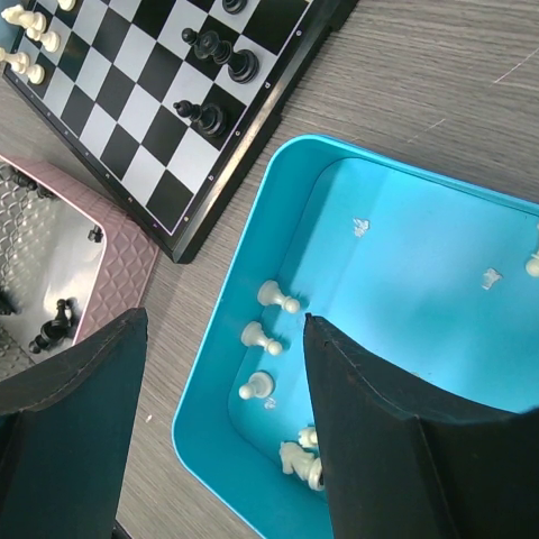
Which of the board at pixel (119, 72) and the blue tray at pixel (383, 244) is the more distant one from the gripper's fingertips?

the board

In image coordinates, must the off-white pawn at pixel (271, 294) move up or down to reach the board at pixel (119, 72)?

up

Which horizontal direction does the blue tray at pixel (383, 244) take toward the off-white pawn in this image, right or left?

left

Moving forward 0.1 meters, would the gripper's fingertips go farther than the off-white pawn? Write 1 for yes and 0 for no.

1

